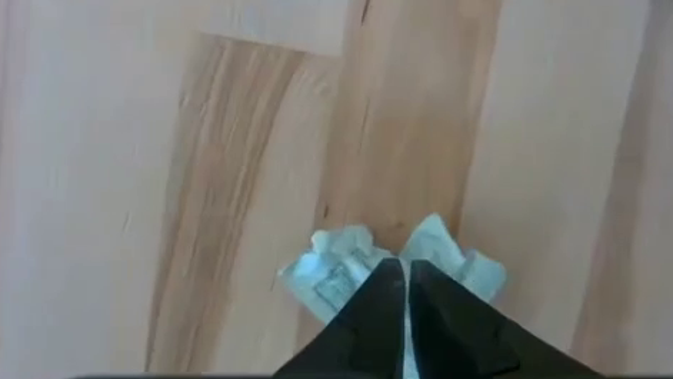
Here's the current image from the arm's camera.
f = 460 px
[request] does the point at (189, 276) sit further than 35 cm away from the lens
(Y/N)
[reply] N.
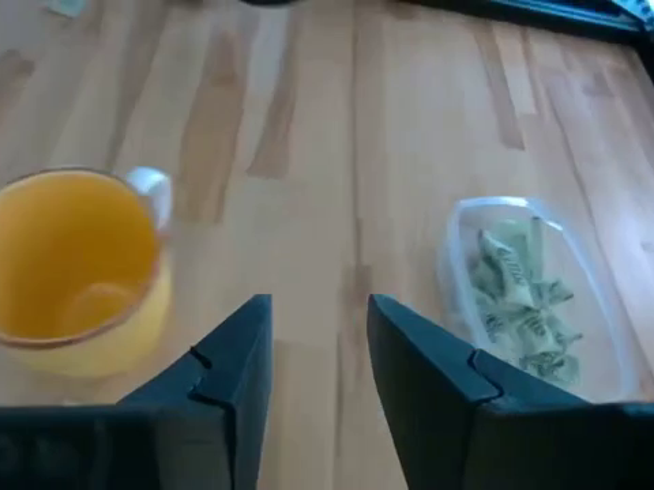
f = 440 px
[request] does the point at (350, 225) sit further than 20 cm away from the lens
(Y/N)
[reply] Y.
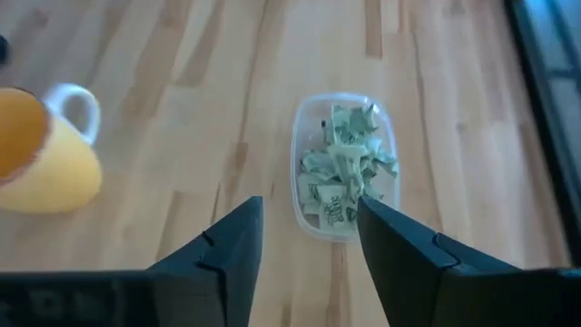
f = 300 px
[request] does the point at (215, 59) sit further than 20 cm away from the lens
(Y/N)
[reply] Y.
